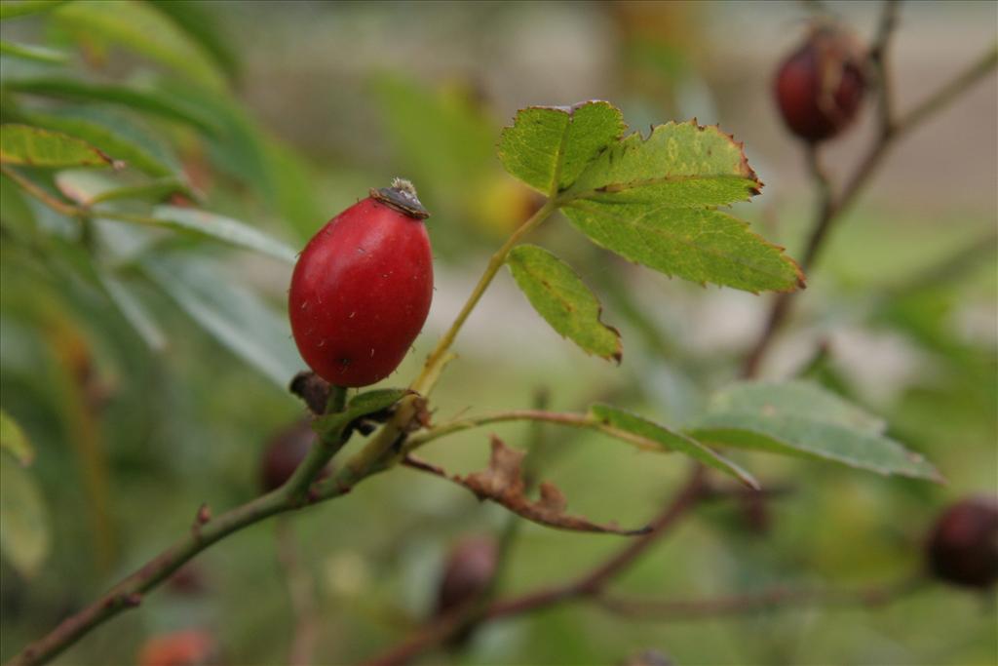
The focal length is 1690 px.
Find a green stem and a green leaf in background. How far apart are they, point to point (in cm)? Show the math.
Green stem: pixel (529, 417), depth ≈ 19.0 cm
Green leaf in background: pixel (805, 427), depth ≈ 20.0 cm
Difference in the image plane ≈ 3.3 cm
Depth difference = 20.0 - 19.0 = 1.0 cm
Straight-line distance = sqrt(difference in the image plane^2 + depth difference^2) = sqrt(3.3^2 + 1.0^2) = 3.4 cm
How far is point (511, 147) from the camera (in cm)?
17.8
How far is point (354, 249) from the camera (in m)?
0.174
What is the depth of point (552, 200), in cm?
18.3
